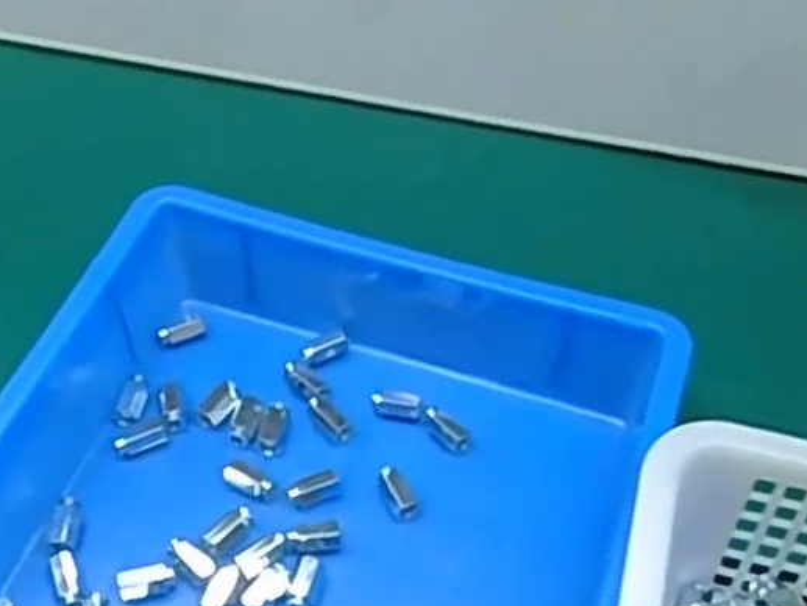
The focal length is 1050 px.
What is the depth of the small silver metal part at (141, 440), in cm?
45.1
